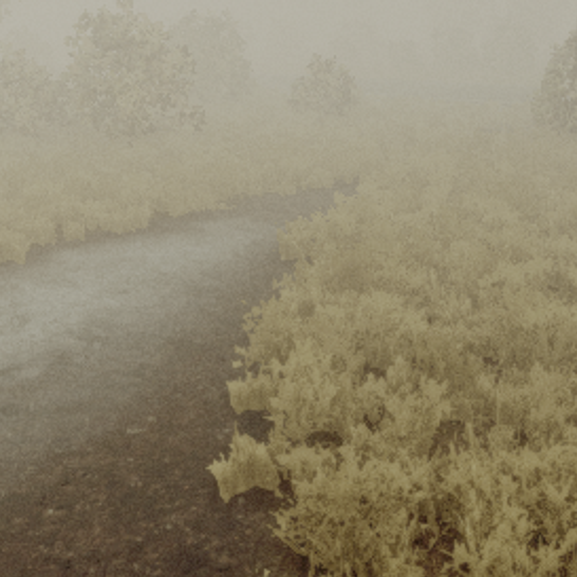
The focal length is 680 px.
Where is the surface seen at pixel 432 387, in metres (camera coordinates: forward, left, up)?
(5.08, -1.04, -0.69)

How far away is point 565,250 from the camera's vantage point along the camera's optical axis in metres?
8.72

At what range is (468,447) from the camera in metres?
5.46

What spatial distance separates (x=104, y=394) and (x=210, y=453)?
1393 millimetres

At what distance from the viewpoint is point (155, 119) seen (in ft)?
61.8

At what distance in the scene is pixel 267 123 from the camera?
1899cm

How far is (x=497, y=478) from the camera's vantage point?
457 cm

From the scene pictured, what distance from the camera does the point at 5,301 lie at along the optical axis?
8.31 metres

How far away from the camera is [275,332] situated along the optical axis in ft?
22.2

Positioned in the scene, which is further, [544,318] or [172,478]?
[544,318]

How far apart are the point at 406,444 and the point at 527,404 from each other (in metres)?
1.10

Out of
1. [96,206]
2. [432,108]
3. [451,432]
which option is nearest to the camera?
[451,432]

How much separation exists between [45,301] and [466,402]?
5193 mm

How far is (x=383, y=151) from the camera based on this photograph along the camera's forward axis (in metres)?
16.3

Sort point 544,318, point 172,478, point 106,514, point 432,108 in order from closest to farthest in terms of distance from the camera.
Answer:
point 106,514, point 172,478, point 544,318, point 432,108

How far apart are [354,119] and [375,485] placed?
16.5 m

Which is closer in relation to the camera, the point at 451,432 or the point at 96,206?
the point at 451,432

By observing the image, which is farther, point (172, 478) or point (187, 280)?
point (187, 280)

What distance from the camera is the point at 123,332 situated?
7.44 meters

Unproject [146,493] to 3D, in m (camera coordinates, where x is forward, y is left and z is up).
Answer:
(4.99, 1.01, -1.41)

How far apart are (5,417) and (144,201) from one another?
6.28 metres

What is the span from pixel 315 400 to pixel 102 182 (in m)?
7.22
